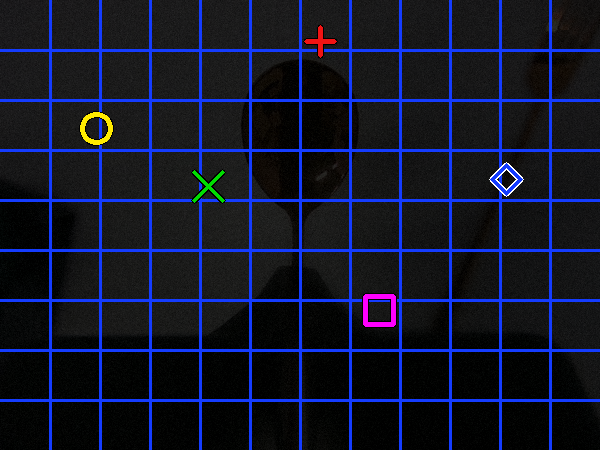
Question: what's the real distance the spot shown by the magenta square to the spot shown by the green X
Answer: Roughly 14.0 cm.

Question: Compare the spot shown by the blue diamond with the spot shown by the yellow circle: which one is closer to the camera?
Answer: The spot shown by the blue diamond.

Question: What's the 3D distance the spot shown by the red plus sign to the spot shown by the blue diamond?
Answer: Roughly 13.8 cm.

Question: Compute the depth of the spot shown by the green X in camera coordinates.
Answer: Roughly 25.4 cm.

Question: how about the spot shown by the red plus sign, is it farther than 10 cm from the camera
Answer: Yes.

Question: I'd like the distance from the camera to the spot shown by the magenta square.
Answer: Roughly 23.5 cm.

